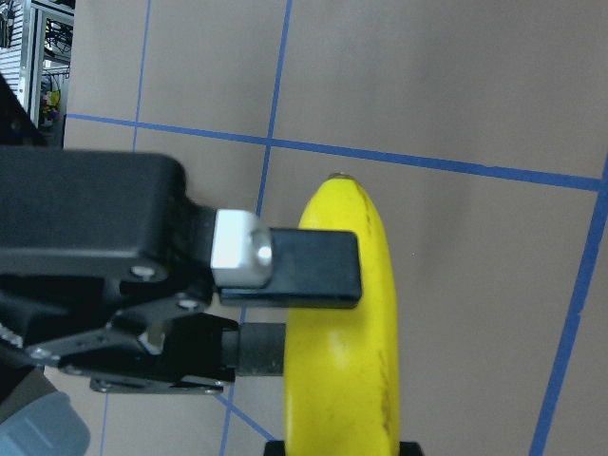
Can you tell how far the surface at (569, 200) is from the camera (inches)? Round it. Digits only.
14
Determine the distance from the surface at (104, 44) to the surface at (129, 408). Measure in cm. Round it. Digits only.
79
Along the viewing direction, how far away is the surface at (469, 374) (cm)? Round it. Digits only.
41
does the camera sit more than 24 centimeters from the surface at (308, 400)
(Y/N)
N
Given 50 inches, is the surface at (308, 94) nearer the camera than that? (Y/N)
Y
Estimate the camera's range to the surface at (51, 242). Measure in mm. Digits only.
117
